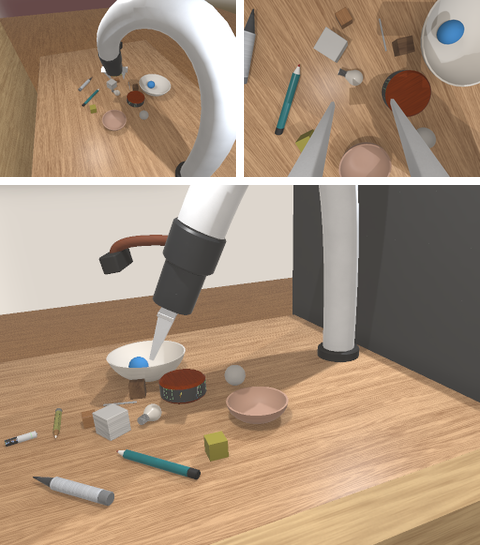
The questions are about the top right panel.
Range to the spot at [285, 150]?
255 mm, roughly.

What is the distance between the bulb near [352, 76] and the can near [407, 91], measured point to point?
The distance is about 100 mm.

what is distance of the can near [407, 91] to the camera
Depth: 224 mm.

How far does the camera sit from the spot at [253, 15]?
Estimated at 208 mm.

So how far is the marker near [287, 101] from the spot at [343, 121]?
Looks like 108 mm.

